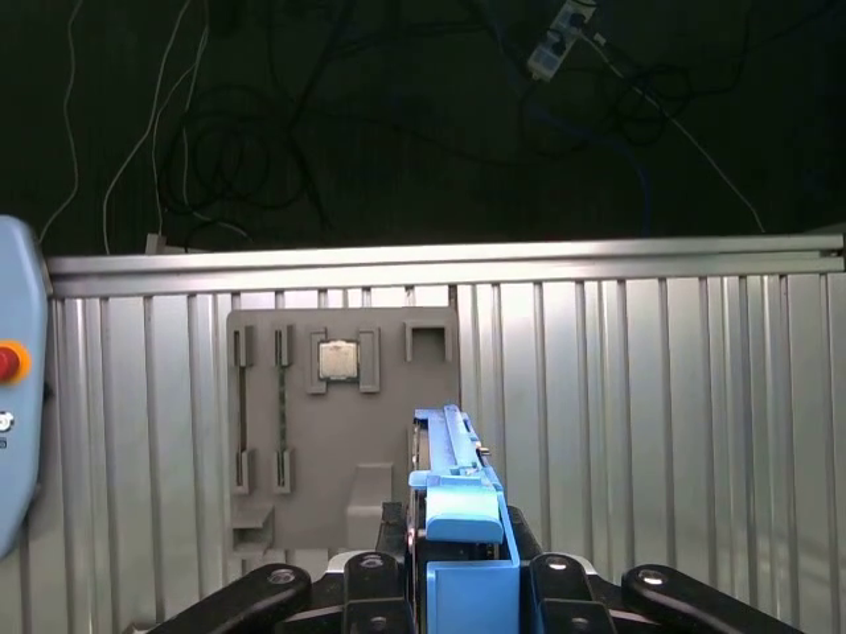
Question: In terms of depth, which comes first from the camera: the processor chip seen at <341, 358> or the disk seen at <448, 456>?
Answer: For the processor chip seen at <341, 358> versus the disk seen at <448, 456>, closer to the camera is the disk.

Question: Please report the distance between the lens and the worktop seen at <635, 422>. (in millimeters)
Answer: The distance from the camera to the worktop seen at <635, 422> is 494 mm.

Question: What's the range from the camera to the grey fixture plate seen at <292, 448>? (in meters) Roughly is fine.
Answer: Measured from the camera, the grey fixture plate seen at <292, 448> is 0.47 m away.

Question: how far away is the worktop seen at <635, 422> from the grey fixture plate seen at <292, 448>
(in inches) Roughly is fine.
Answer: The grey fixture plate seen at <292, 448> and the worktop seen at <635, 422> sit about 13 in from each other.

